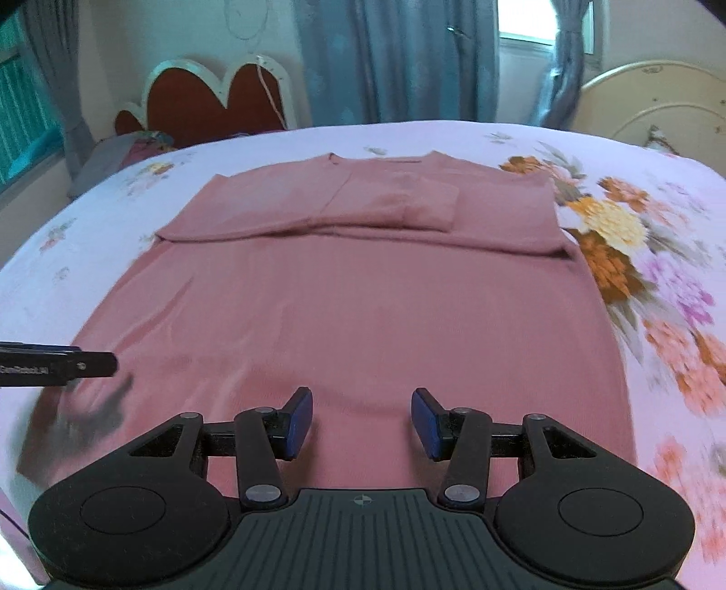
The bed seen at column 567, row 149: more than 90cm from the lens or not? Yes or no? No
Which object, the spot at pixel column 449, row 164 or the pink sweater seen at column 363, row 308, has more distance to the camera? The spot at pixel column 449, row 164
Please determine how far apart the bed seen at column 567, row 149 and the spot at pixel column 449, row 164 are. 26.5cm
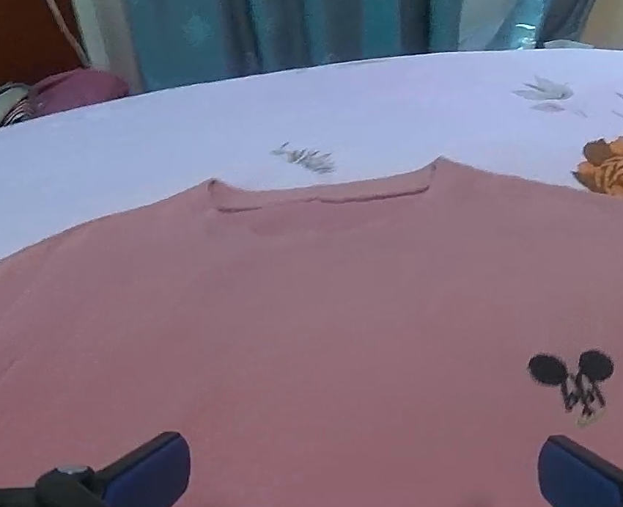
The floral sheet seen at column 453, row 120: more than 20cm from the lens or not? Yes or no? Yes
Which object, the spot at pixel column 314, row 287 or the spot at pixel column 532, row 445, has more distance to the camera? The spot at pixel column 314, row 287
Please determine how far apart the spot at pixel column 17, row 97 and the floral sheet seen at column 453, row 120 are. 129.1cm
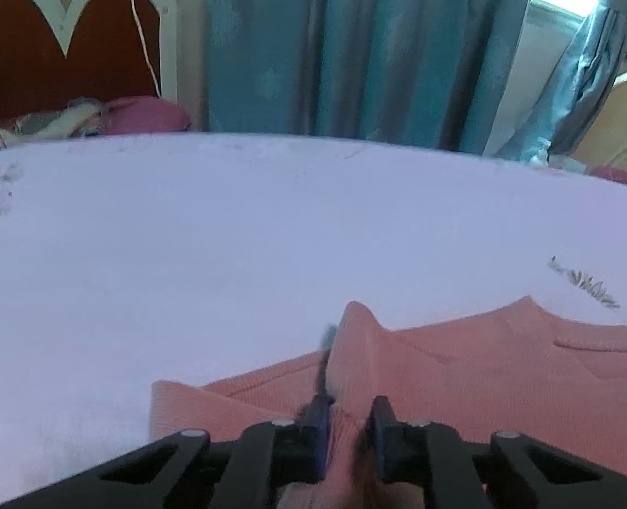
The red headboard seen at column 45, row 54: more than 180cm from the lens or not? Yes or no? No
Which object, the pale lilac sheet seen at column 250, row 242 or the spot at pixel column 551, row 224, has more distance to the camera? The spot at pixel column 551, row 224
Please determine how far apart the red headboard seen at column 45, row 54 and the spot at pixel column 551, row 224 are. 141.0cm
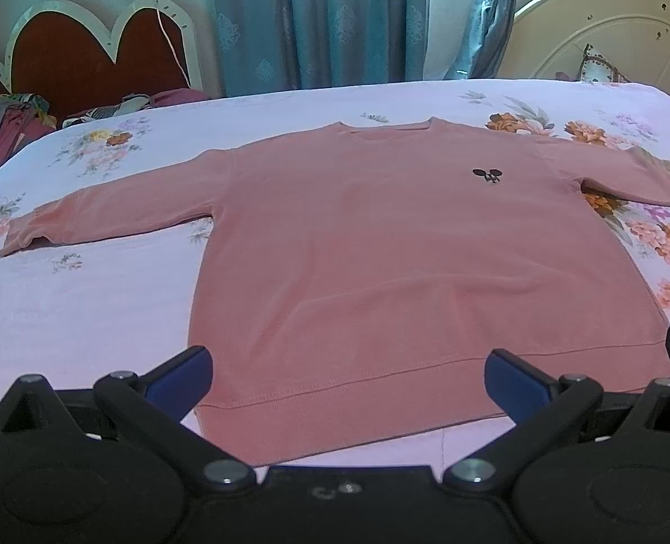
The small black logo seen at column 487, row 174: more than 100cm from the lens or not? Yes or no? No
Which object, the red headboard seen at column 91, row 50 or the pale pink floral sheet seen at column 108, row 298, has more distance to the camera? The red headboard
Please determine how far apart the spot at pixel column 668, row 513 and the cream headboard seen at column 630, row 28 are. 215.3cm
